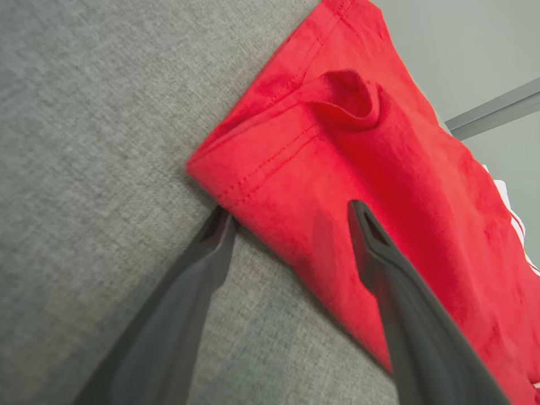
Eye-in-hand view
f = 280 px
Query: How far back from the lens is the garment at (374, 169)?
Result: 0.130 meters
Query: distance the spot at (219, 27) and the garment at (374, 169)
Result: 0.092 meters
Query: Say the depth of the spot at (63, 298).
Result: 0.065 meters
Query: What is the depth value of the spot at (219, 27)?
Result: 0.112 meters
Query: What's the camera depth reading for the spot at (243, 230)?
Result: 0.096 meters
Query: Distance of the spot at (144, 126) from the lens?
Result: 0.084 meters
